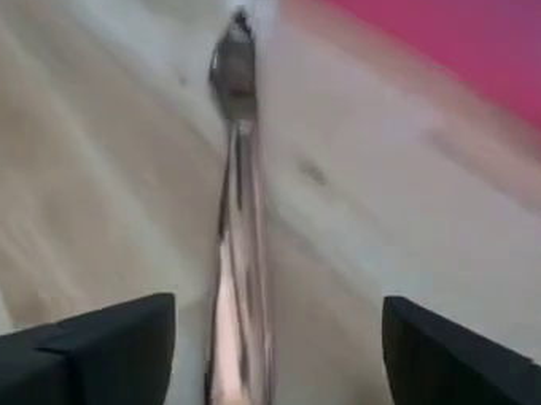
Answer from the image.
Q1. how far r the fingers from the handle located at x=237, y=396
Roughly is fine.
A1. 2 centimetres

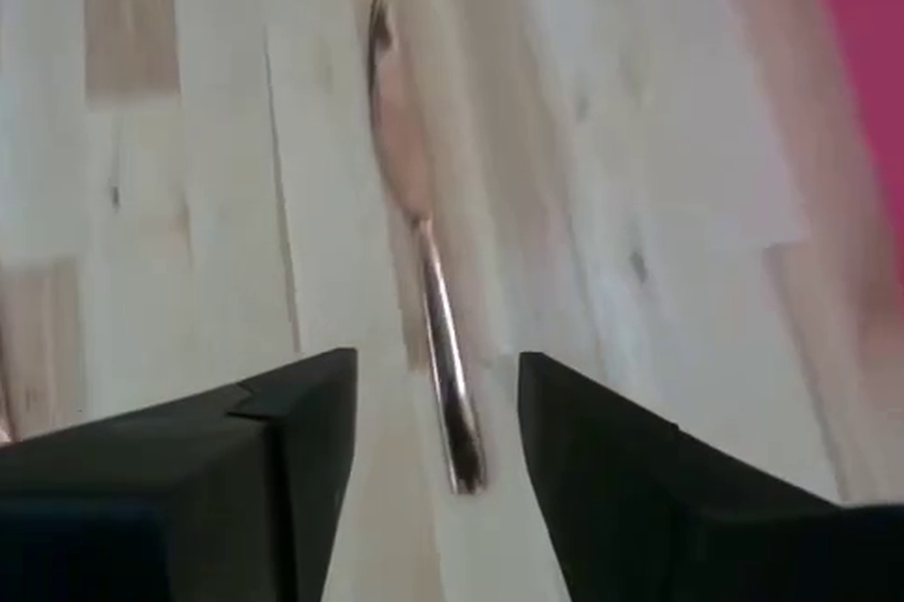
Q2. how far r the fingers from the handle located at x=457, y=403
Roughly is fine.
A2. 14 centimetres

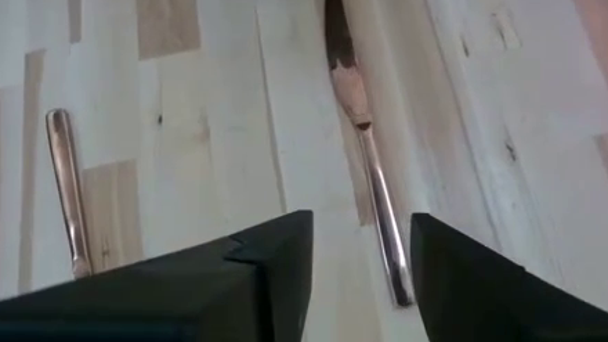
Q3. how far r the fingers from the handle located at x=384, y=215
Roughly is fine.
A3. 17 centimetres

